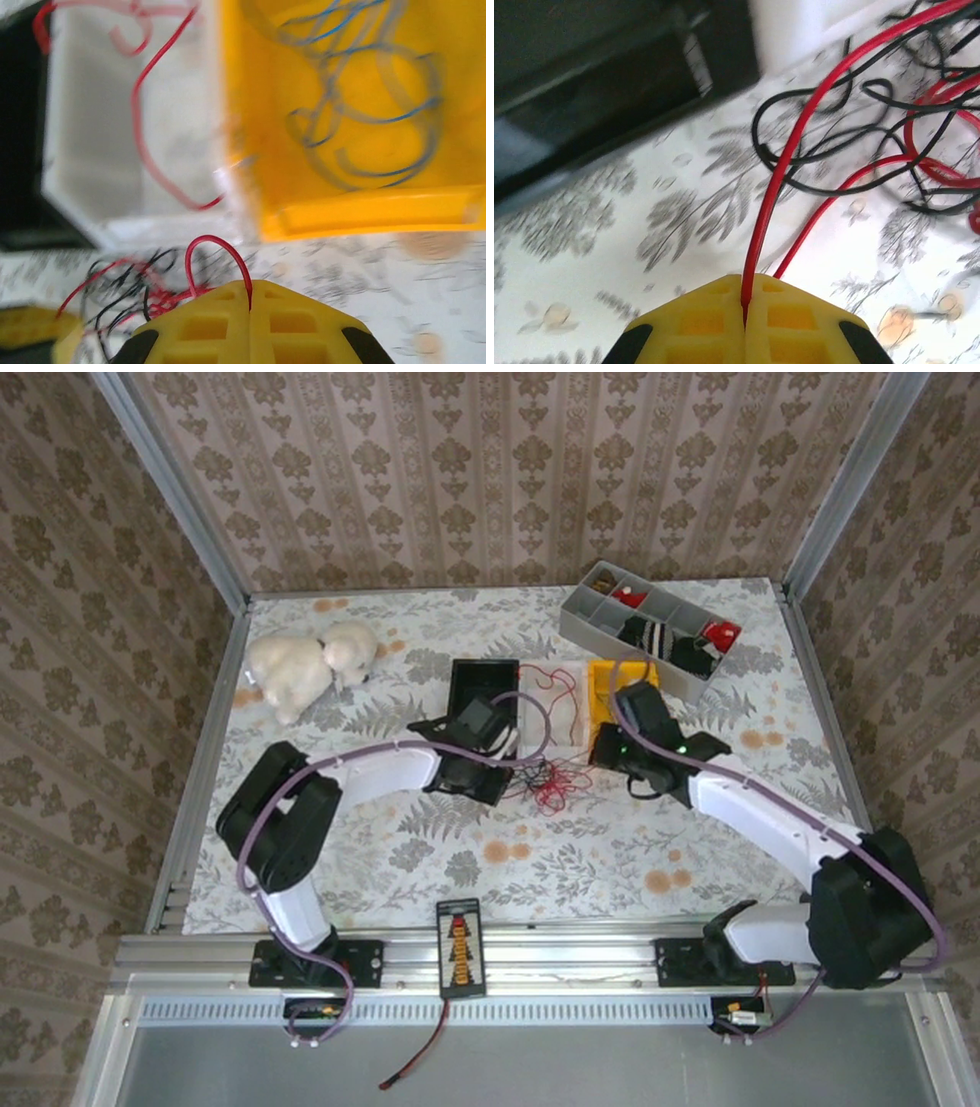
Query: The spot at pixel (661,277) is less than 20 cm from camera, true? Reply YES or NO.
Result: YES
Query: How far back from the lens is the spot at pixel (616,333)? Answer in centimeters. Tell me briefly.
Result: I'd say 11.0 cm.
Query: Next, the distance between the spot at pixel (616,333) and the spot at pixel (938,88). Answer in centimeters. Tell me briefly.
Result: The distance is about 15.8 cm.
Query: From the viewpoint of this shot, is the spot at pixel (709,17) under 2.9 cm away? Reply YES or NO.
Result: NO
